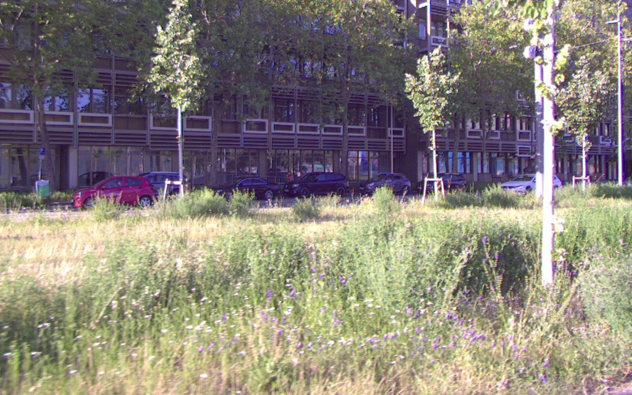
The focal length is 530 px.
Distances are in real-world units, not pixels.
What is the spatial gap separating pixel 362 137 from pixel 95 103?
75.9ft

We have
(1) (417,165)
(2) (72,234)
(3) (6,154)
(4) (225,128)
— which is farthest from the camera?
(1) (417,165)

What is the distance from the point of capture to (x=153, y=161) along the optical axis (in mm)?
46909

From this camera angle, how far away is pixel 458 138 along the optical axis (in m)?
51.9

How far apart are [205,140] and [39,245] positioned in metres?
31.7

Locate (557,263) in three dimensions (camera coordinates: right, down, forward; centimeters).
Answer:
(291, 76, 678)

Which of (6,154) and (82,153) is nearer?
(6,154)

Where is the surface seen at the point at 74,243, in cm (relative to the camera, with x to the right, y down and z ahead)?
(-399, 74, 860)

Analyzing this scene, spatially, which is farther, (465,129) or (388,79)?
(465,129)

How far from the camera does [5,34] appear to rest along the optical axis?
1060 inches

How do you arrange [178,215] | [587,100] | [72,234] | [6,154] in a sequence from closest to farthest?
[72,234] → [178,215] → [587,100] → [6,154]

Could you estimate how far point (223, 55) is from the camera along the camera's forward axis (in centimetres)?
3051

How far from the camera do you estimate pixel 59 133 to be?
35.0 m

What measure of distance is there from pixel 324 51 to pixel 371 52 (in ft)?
15.3

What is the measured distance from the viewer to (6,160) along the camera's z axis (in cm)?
3600

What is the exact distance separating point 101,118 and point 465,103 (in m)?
26.2

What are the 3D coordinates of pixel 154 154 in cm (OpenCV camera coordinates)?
(-1454, -370, 4691)

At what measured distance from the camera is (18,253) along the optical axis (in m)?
7.25

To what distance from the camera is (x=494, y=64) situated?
3966 cm

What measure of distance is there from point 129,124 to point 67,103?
445 centimetres

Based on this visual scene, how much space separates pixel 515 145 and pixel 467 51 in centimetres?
1603

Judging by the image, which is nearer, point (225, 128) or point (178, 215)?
point (178, 215)

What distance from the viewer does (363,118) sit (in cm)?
4853
